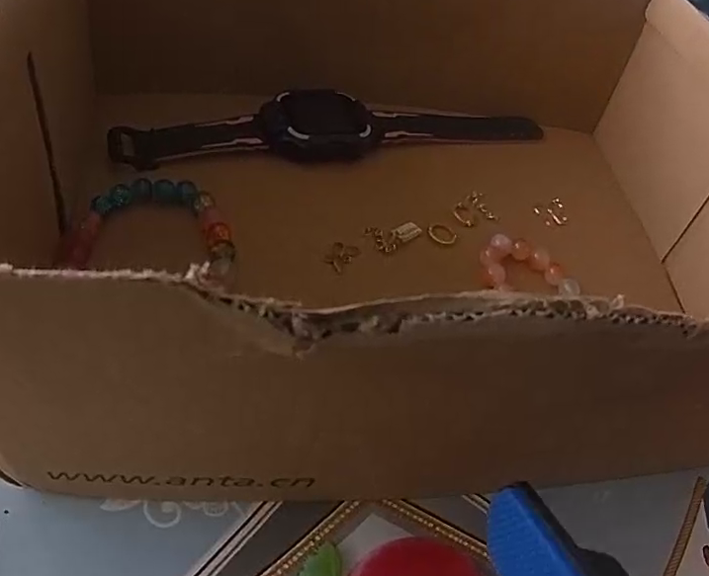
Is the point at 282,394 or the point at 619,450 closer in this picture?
the point at 282,394

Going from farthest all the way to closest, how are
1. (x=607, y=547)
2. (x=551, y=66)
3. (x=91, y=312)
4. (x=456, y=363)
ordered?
(x=551, y=66) > (x=607, y=547) > (x=456, y=363) > (x=91, y=312)

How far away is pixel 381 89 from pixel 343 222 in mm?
83

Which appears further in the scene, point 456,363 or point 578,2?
point 578,2

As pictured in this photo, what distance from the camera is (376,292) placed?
23.4 centimetres

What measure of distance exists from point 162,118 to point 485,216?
0.511ft

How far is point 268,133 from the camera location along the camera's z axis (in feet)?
0.857

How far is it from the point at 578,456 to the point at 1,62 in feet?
0.665

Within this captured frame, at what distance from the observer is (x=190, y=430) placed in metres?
0.128

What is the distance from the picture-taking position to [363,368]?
110 millimetres

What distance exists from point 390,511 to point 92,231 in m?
0.149

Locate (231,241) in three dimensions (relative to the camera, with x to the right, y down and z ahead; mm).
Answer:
(-47, -18, 233)

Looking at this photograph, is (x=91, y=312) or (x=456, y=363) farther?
(x=456, y=363)

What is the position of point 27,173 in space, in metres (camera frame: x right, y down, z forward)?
(-0.098, -0.037, 0.163)

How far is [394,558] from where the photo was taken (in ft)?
0.576

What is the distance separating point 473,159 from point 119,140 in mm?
171

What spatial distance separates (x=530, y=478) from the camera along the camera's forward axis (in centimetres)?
18.8

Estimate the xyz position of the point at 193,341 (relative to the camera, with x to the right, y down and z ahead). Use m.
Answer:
(-0.026, 0.009, 0.097)

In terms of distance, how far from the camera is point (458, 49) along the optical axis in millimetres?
280

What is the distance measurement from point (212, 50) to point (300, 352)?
0.206 meters

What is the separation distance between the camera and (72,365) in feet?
0.327

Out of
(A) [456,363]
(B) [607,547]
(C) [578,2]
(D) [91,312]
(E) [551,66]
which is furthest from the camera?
(E) [551,66]

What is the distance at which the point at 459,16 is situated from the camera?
0.264 m
